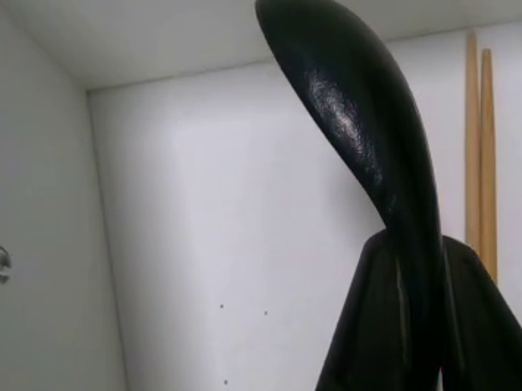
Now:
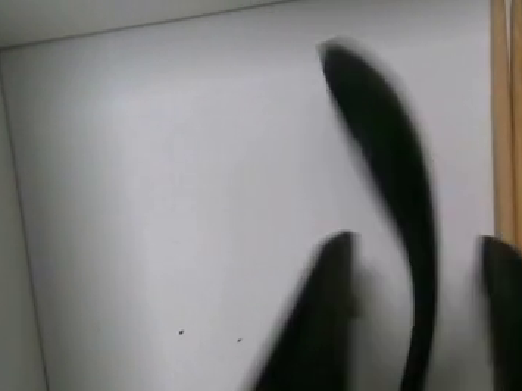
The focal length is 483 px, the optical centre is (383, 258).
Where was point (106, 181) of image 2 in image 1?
[169, 192]
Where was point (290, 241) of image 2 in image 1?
[307, 240]
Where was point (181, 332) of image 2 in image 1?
[222, 306]
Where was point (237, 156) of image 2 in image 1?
[268, 175]
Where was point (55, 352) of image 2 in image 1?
[129, 320]
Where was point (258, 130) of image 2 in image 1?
[284, 155]
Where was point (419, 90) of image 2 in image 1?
hidden
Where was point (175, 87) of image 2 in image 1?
[222, 122]
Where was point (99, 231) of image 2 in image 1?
[163, 230]
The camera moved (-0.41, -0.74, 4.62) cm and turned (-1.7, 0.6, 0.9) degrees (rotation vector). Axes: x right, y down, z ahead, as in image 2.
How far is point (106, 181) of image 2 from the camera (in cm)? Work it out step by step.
In image 1: (169, 192)
Lens distortion: small
With the camera's turn undone = (169, 192) rotated by (1.7, -0.6, -0.9) degrees = (161, 180)
Disparity in x = 161 − 106 = 55 px
Pixels from centre = 161 − 383 = -222 px
Depth = (focal length × move right − pixels from centre × move ahead) / disparity = (483 × (-0.41) − (-222) × 4.62) / 55 = (-198.03 − (-1025.64)) / 55 = 827.61 / 55 = 15.0 cm
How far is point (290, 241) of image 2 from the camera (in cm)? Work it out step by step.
In image 1: (307, 240)
Lens distortion: small
With the camera's turn undone = (307, 240) rotated by (1.7, -0.6, -0.9) degrees = (301, 227)
Disparity in y = 227 − 241 = -14 px
Pixels from centre = 227 − 258 = -31 px
Depth = (focal length × move down − pixels from centre × move ahead) / disparity = (483 × (-0.74) − (-31) × 4.62) / (-14) = (-357.42 − (-143.22)) / (-14) = -214.2 / (-14) = 15.3 cm
